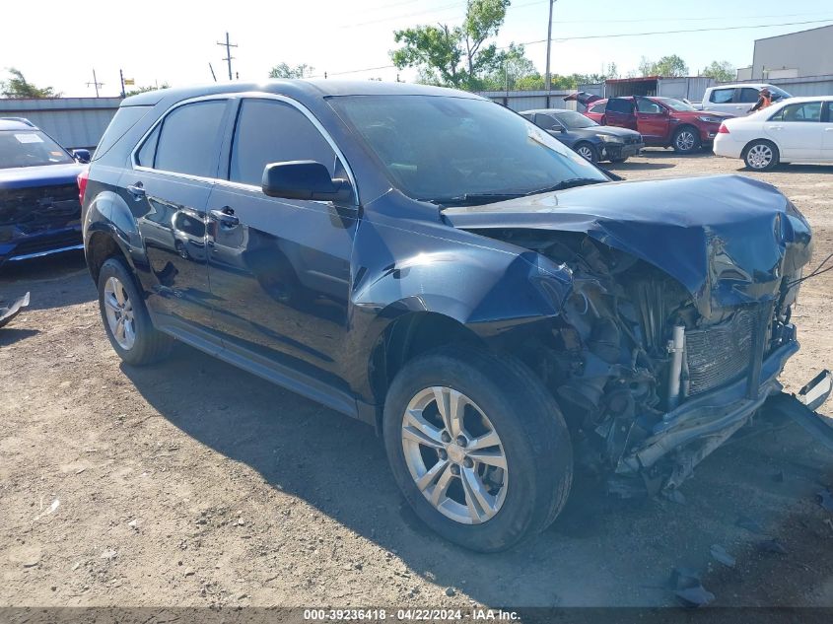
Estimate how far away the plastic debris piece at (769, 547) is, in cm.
293.2
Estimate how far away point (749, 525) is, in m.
3.096
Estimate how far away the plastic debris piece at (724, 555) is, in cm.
288.1
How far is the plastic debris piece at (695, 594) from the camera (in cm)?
263.5
